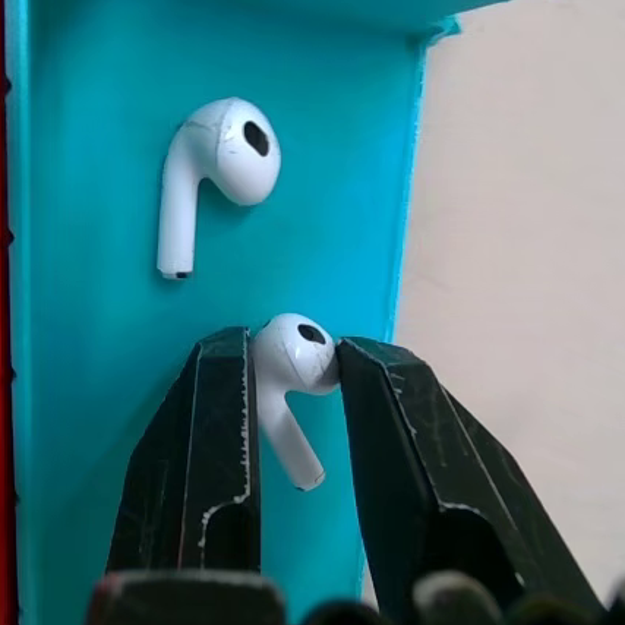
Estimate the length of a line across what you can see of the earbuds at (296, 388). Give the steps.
True size ≈ 3.4 cm
Edges: (291, 314), (305, 491)
Size in the image = √((305 − 291)² + (491 − 314)²) = 178 px
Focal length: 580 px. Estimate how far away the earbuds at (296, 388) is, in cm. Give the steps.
Distance = focal length × true size / size in the image = 580 × 3.4 / 178 = 11.1 cm
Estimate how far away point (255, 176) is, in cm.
9.1
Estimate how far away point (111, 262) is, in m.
0.094
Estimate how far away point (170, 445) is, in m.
0.067
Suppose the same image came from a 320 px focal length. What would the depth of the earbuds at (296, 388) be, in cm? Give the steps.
Distance = focal length × true size / size in the image = 320 × 3.4 / 178 = 6.1 cm
